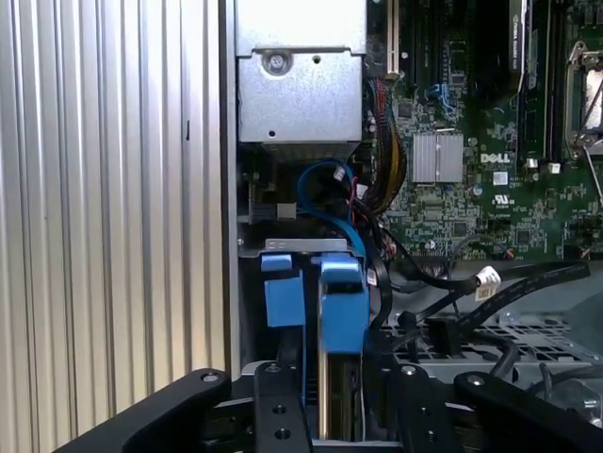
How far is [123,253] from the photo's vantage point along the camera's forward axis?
1.180ft

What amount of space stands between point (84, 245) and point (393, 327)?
0.997 ft

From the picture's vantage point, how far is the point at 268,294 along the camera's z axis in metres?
0.203

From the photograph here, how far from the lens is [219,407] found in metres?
0.102

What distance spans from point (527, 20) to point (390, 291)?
208 mm

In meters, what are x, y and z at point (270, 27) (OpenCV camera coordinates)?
(-0.016, -0.101, 0.184)

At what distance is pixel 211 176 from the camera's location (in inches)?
14.09

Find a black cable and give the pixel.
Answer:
(537, 279)

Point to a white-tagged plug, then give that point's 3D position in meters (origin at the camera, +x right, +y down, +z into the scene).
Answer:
[487,277], at (0.107, 0.027, 0.213)

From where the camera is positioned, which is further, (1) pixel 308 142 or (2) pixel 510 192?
(2) pixel 510 192

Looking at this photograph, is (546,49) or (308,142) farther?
(546,49)

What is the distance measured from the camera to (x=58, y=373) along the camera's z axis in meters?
0.365

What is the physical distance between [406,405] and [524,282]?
12.5 centimetres

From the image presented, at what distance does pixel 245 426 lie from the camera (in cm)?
10.4

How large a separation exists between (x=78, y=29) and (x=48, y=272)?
0.234 m

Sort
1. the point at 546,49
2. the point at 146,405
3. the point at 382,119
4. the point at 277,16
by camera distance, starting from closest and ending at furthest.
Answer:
the point at 146,405, the point at 277,16, the point at 382,119, the point at 546,49

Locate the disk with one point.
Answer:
(341, 302)

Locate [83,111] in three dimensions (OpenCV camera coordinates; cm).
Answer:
(-20.9, -11.3, 35.3)

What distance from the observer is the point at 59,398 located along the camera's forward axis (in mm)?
367

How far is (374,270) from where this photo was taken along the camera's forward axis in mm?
242
